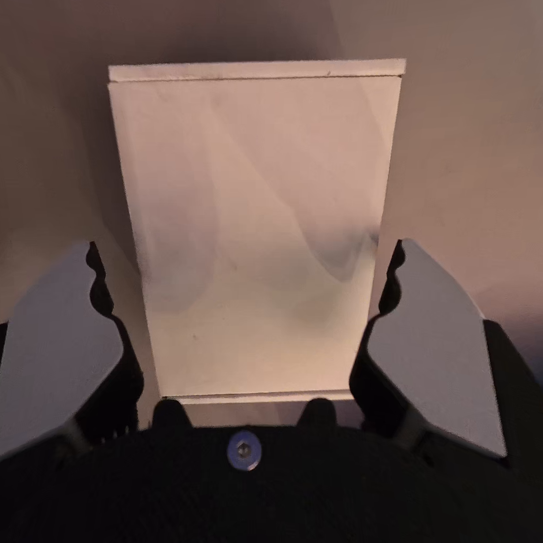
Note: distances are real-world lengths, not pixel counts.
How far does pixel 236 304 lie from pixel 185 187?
56mm

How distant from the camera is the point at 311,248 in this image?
128mm

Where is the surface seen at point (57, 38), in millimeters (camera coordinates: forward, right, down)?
(123, -103, -112)

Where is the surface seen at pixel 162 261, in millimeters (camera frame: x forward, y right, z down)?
(123, -48, -5)

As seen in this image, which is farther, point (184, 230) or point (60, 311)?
point (184, 230)

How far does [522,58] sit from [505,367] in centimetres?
16.7

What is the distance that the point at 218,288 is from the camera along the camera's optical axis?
0.13 metres

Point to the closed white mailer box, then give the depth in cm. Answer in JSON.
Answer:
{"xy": [255, 217], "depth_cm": 11.9}

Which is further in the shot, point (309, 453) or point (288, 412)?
point (288, 412)

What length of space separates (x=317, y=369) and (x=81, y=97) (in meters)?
0.18

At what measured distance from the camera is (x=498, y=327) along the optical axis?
85 millimetres

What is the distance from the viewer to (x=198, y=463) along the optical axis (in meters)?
0.05

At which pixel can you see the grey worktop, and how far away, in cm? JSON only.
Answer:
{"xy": [11, 84], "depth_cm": 12.8}

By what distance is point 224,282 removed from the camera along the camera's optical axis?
0.426 ft

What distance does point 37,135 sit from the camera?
14.0 cm

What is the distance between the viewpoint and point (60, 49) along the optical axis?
125 millimetres

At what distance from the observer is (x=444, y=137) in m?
0.16

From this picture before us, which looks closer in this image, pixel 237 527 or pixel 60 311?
pixel 237 527

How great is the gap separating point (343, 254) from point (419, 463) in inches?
3.38
